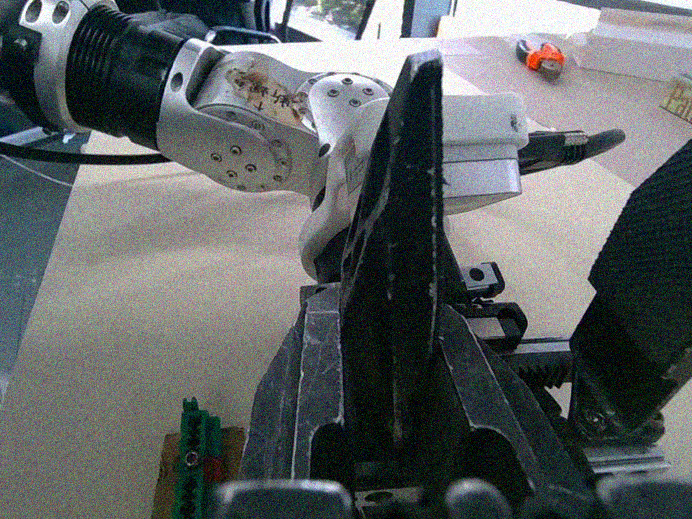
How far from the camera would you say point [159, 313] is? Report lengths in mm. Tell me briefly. 199 mm.
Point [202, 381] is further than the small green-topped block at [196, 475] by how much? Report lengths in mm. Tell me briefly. Roughly 41 mm farther from the camera.
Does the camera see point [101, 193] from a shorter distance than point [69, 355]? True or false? False
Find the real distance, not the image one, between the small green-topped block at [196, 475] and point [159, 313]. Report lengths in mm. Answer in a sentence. They're about 90 mm apart.
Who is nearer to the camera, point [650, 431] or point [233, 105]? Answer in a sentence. Point [650, 431] is the nearer one.
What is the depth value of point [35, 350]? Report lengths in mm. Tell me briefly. Approximately 178 mm.
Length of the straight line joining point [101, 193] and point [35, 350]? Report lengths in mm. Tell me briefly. Roughly 129 mm in a straight line.
